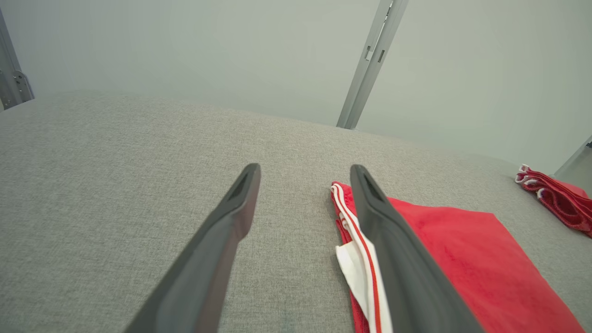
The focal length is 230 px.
Say which is more distant from the camera: the garment at 462,259 or the point at 427,195.
[a] the garment at 462,259 [b] the point at 427,195
Answer:
[b]
What's the difference between how far the point at 372,59 is and how far the point at 444,229 is from the camera?
[a] 44.0cm [b] 13.4cm [c] 24.3cm
Answer:
[a]
So which is further, the point at 123,297 or the point at 308,110?
[a] the point at 123,297 [b] the point at 308,110
Answer:
[b]
What is the depth value of the point at 514,98?
[a] 42.8cm [b] 24.2cm [c] 75.9cm
Answer:
[c]
Judging from the image, how far is the garment at 462,259 from the point at 266,77?
[a] 62.4cm [b] 103.5cm
Answer:
[a]
The point at 266,77 is how far from the camera?
[a] 30.7cm [b] 67.0cm [c] 14.1cm
Answer:
[b]
